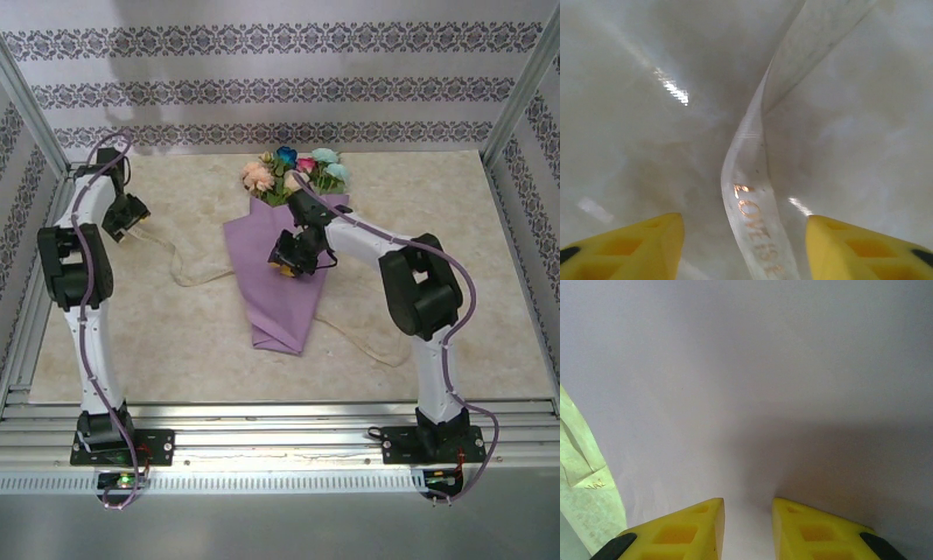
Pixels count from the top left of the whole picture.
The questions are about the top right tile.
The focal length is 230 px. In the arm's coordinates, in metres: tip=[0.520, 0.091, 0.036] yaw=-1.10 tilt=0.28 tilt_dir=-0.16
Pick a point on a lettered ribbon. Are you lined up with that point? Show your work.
Lettered ribbon: pixel (749, 192)
Where the gripper would land: (739, 208)
Gap right in the image ≈ 0.004 m
Gap up in the image ≈ 0.008 m
Image right, in the arm's axes = (cos(yaw), sin(yaw)) = (cos(-1.10), sin(-1.10)) = (0.454, -0.891)
Image up, in the arm's axes = (-sin(yaw), cos(yaw)) = (0.891, 0.454)
Move = gap right × image right + gap up × image up = 0.004 × (0.454, -0.891) + 0.008 × (0.891, 0.454) = (0.009, 0.000) m
New position = tip + move = (0.520, 0.091) + (0.009, 0.000) = (0.529, 0.091) m
Distance to move = √(0.009² + 0.000²) = 0.009 m
Lined up (within 0.02 m)? 0.009 < 0.02, so yes
